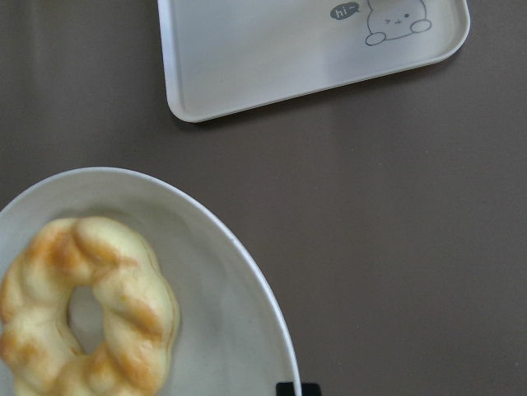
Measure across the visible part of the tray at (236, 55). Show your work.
Real size ≈ 28.9 cm
Edge pixels: (164, 61), (439, 61)
Apparent size = 439 - 164 = 275 px
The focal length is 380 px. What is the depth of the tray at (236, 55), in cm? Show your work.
Depth = focal length · real size / apparent size = 380 · 28.9 / 275 = 39.9 cm
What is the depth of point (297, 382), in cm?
14.7
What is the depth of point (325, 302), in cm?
36.3
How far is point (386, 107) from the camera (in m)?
0.360
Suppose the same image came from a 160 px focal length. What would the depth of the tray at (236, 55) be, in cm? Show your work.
Depth = focal length · real size / apparent size = 160 · 28.9 / 275 = 16.8 cm
